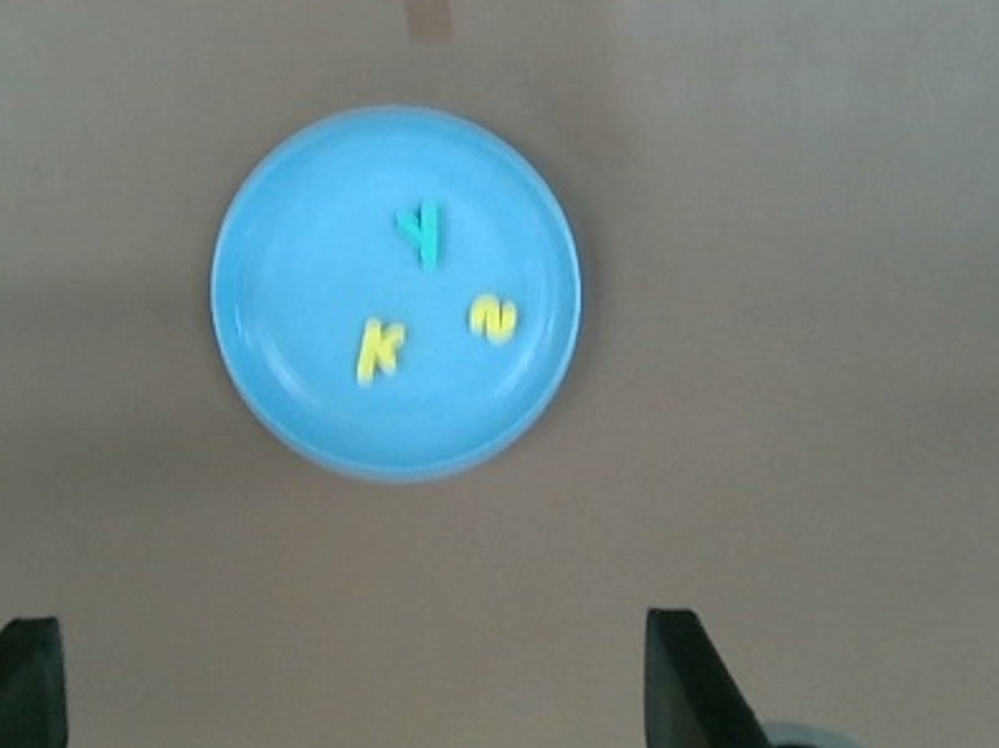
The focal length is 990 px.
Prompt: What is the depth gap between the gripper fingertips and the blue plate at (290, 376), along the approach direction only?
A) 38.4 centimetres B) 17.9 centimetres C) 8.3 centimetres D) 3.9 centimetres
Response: A

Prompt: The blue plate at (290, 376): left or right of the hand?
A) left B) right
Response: A

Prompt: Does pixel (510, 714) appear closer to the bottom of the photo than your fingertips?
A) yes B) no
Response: A

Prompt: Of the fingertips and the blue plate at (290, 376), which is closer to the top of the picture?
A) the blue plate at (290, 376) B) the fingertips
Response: A

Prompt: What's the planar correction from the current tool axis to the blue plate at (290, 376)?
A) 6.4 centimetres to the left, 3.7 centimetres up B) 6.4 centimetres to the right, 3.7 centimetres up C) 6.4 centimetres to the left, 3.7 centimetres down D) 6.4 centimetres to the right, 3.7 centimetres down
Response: C

